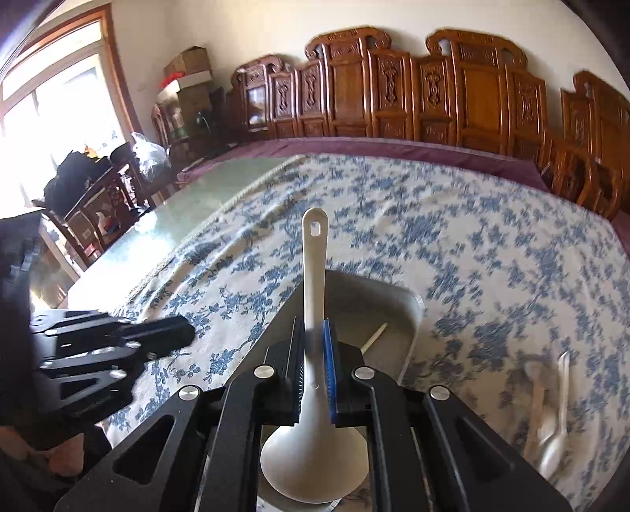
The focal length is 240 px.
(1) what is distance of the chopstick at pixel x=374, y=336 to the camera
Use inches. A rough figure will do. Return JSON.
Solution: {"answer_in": 9}
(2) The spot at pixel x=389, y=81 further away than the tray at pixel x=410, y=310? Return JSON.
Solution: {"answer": true}
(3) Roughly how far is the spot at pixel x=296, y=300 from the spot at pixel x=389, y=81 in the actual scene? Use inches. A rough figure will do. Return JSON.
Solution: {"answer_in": 49}
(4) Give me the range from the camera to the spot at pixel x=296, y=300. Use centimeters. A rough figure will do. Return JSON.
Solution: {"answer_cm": 24}
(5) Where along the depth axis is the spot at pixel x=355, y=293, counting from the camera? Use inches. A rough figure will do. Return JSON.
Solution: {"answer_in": 10}
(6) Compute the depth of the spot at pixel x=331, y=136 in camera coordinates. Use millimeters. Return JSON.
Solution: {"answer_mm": 1260}
